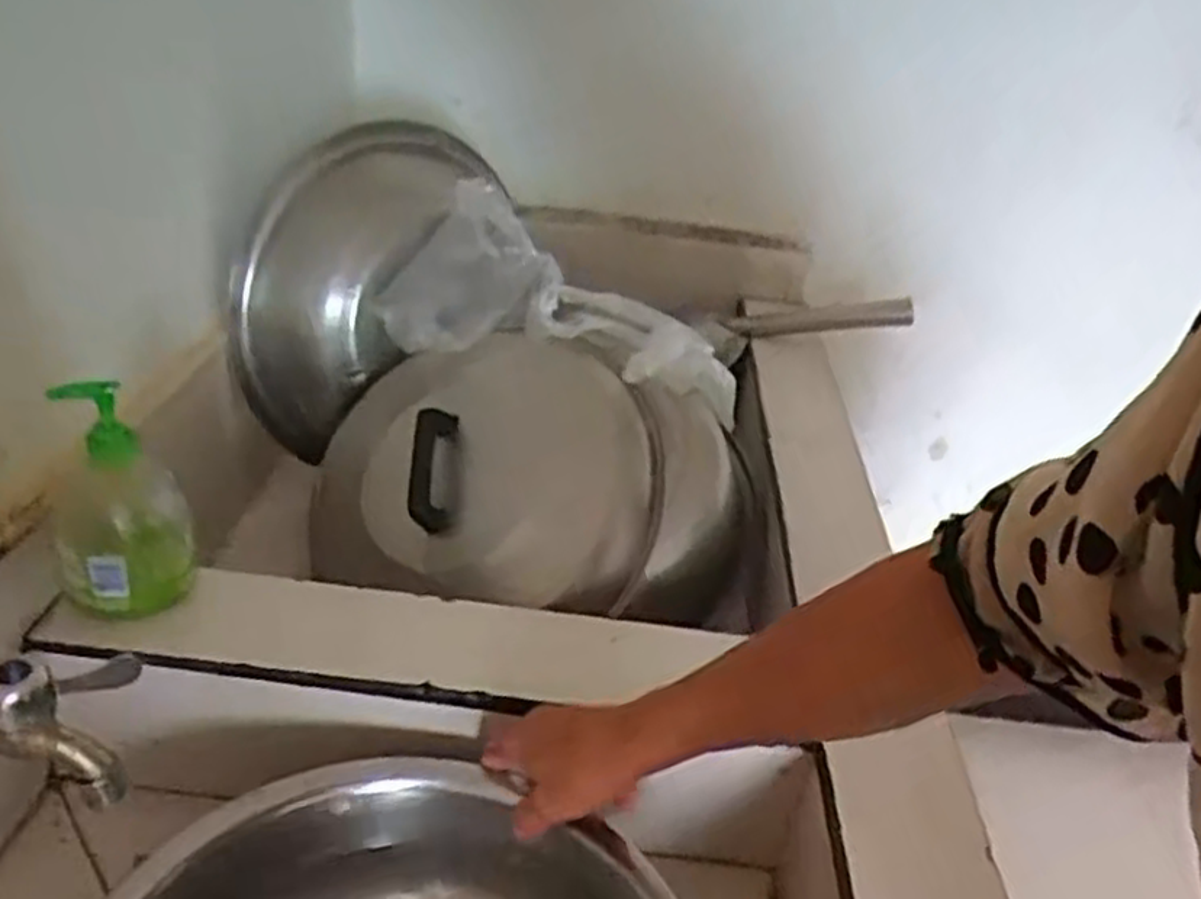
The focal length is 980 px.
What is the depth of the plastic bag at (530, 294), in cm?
84.7
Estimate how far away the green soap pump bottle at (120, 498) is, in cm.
66.9
